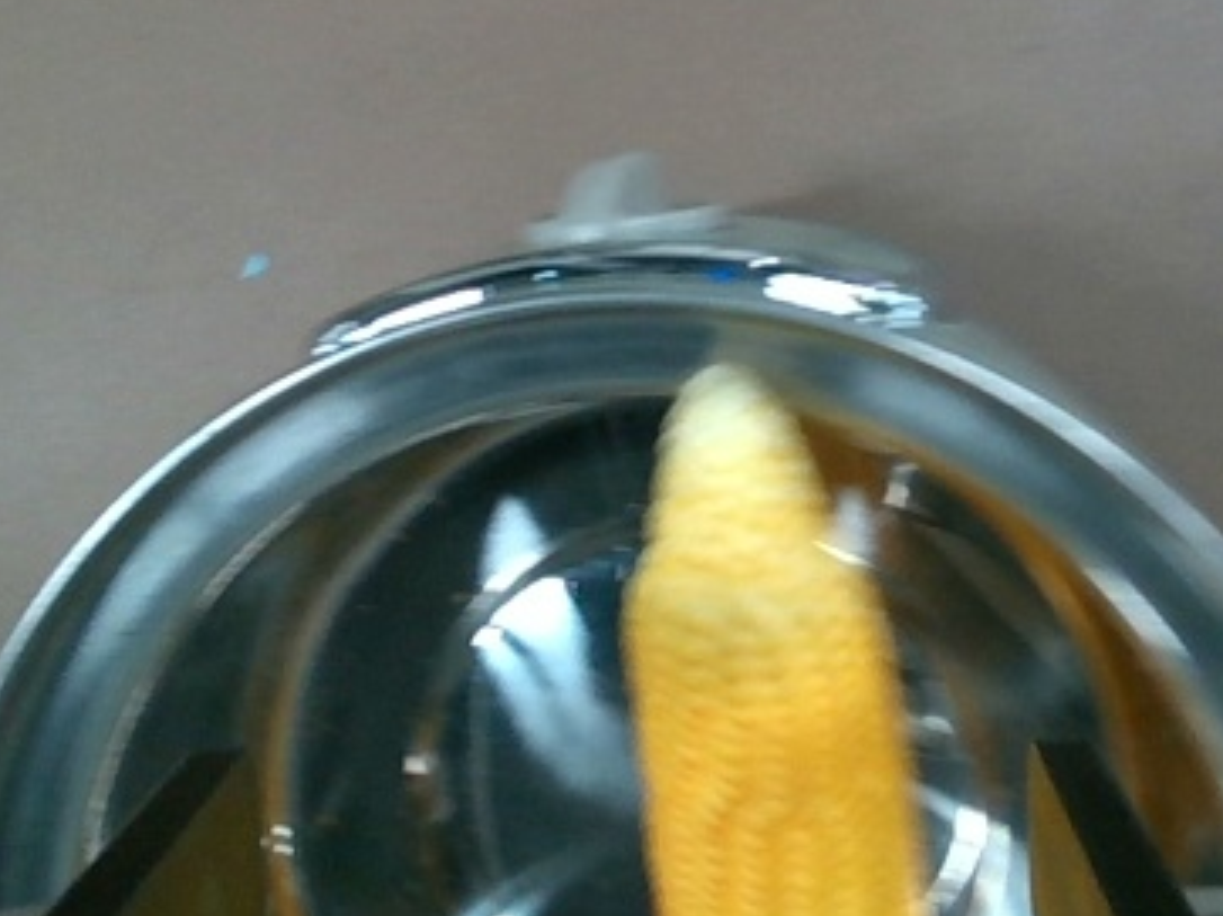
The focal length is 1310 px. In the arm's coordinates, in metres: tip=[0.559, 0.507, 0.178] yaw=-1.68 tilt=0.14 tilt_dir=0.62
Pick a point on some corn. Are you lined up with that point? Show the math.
Corn: at (785, 860)
Going straight down, the gripper lands at: (674, 710)
Gap right in the image ~ 0.014 m
Gap up in the image ~ -0.022 m
Image right, in the arm's axes = (cos(yaw), sin(yaw)) = (cos(-1.68), sin(-1.68)) = (-0.109, -0.994)
Image up, in the arm's axes = (-sin(yaw), cos(yaw)) = (0.994, -0.109)
Move = gap right * image right + gap up * image up = 0.014 * (-0.109, -0.994) + (-0.022) * (0.994, -0.109) = (-0.023, -0.012) m
New position = tip + move = (0.559, 0.507) + (-0.023, -0.012) = (0.536, 0.495) m
Distance to move = sqrt((-0.023)**2 + (-0.012)**2) = 0.026 m
Lined up (within 0.02 m)? 0.026 >= 0.02, so no
